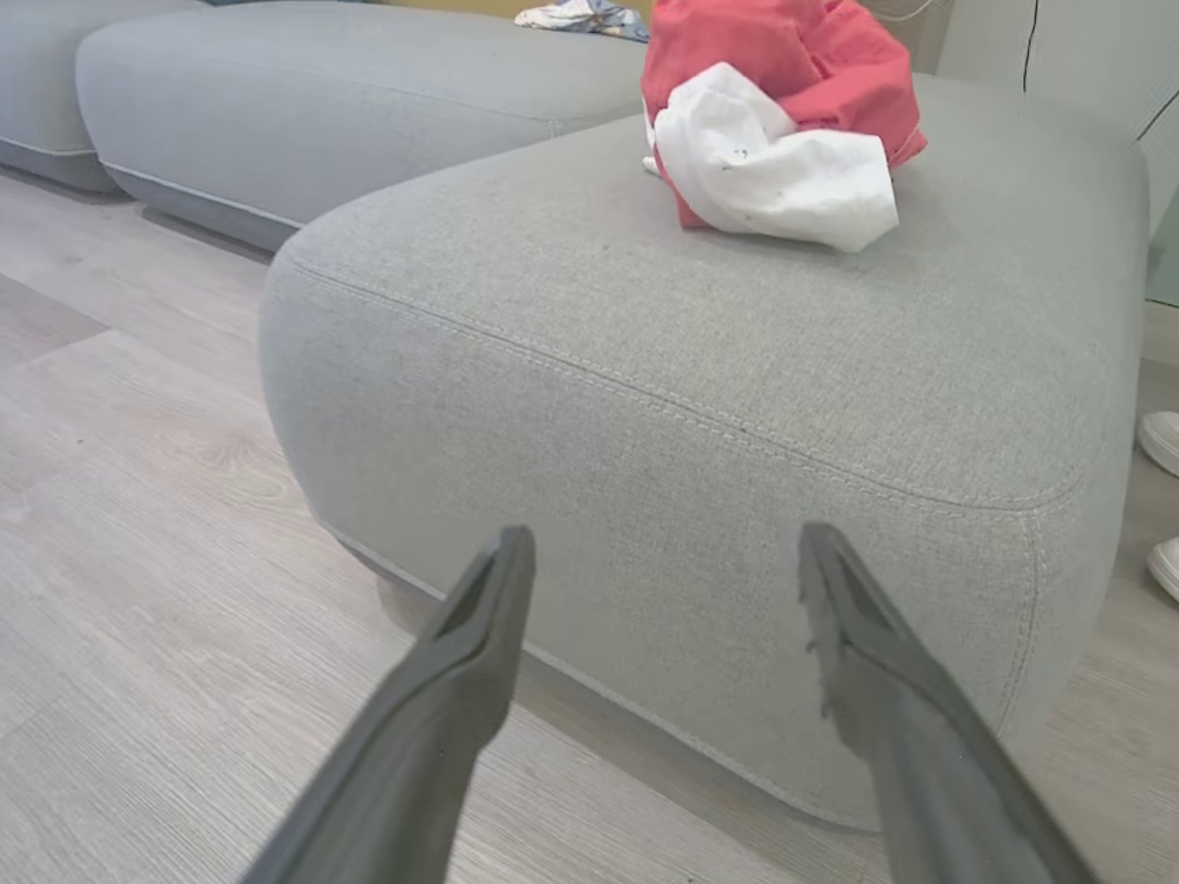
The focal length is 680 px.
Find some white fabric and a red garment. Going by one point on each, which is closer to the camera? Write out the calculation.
White fabric: at (777, 183), depth ~ 36.6 cm
Red garment: at (808, 46), depth ~ 42.8 cm
Compare the depths: 36.6 < 42.8
Closer: white fabric
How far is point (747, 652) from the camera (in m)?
0.343
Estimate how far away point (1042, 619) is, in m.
0.296
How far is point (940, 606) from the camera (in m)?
0.291
